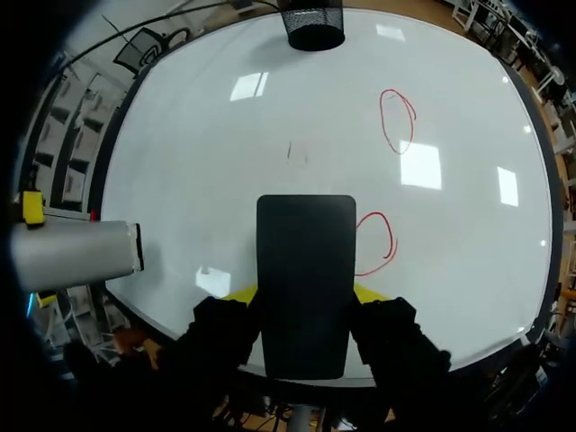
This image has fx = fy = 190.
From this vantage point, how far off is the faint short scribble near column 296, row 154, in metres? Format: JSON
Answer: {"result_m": 0.170}
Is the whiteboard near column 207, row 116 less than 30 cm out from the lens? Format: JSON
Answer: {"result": true}
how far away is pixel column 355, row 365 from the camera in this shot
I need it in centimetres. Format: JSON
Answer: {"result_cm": 14.0}
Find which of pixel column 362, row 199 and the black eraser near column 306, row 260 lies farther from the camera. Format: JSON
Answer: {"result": "pixel column 362, row 199"}
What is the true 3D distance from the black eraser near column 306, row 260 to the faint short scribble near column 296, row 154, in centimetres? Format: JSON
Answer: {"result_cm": 11.4}
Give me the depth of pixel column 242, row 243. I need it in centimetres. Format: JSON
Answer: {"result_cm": 17.1}
